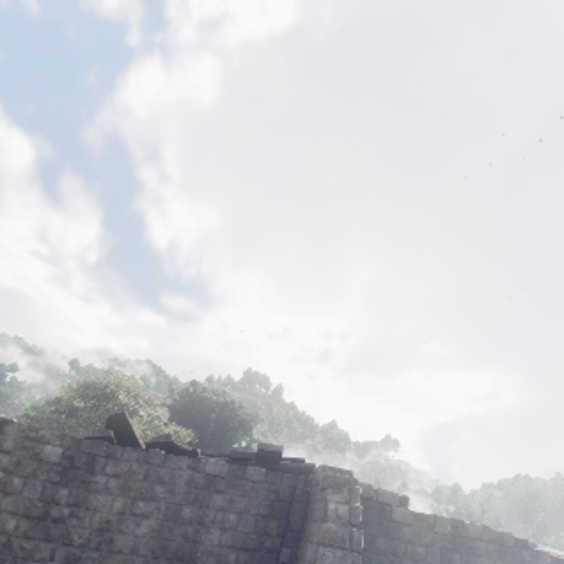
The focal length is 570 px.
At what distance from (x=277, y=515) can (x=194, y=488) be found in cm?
219

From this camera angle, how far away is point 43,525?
44.4 feet

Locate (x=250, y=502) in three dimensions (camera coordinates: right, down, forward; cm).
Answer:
(-70, 571, 1421)

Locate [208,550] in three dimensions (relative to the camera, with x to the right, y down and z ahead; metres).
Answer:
(-1.69, 6.62, 13.62)

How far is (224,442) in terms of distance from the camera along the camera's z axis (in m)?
39.1

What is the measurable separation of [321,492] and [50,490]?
21.5 ft

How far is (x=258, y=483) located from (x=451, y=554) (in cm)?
553

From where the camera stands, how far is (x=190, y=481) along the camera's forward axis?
1430 centimetres

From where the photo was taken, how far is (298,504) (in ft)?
45.9

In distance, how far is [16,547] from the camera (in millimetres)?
13299

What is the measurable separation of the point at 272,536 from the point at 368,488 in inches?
109

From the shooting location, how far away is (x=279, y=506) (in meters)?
14.2

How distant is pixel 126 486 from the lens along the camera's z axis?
14.1 m

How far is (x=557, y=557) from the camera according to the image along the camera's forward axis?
17528mm

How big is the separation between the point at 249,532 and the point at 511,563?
7.23 m

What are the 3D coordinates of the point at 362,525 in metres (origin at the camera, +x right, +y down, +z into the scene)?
(2.18, 6.50, 14.20)

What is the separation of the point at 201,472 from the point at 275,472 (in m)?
1.88

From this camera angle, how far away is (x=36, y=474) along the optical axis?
14.0 m
